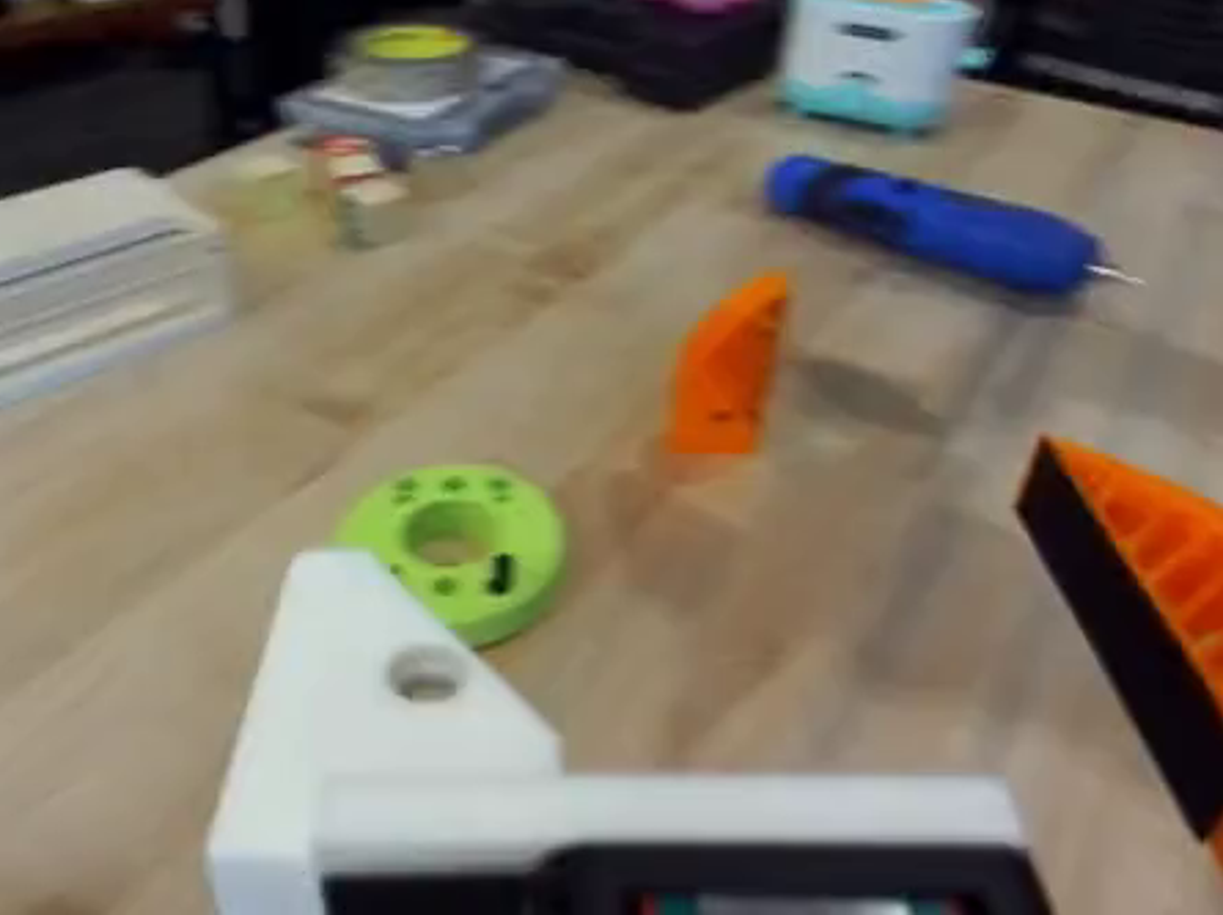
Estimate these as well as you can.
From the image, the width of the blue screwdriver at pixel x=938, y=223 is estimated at 1.8 in.
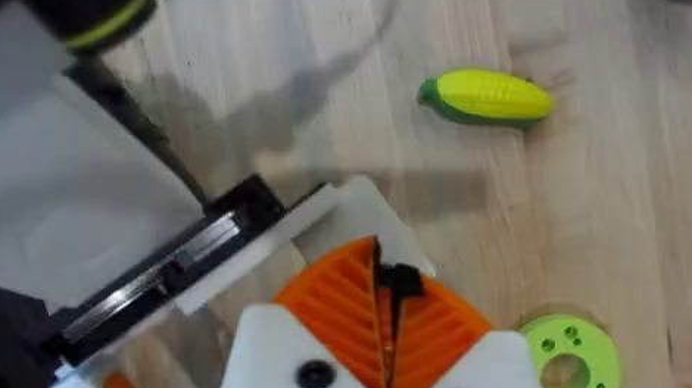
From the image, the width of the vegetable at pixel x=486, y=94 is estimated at 1.4 in.
